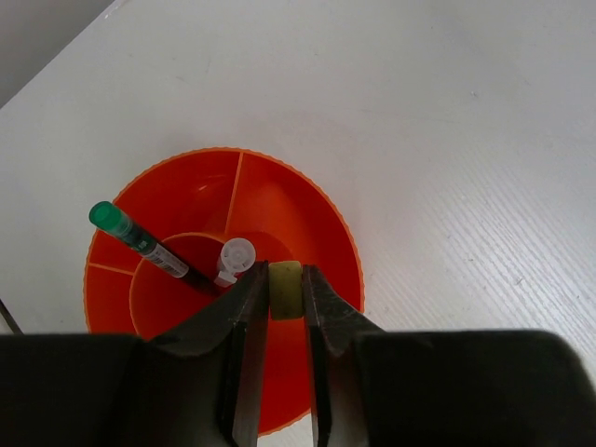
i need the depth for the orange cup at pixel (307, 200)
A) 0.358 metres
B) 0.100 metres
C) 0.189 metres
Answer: C) 0.189 metres
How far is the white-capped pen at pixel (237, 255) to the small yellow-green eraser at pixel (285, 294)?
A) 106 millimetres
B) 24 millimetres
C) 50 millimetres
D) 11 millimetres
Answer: B) 24 millimetres
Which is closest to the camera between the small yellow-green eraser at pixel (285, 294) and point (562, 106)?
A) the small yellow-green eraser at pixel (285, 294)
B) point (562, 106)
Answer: A) the small yellow-green eraser at pixel (285, 294)
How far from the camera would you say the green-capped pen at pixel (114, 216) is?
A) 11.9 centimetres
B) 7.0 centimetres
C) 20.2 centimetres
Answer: A) 11.9 centimetres
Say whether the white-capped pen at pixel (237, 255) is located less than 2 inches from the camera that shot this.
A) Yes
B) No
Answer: B) No
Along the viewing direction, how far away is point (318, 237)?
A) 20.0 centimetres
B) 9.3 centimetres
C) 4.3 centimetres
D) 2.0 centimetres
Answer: A) 20.0 centimetres
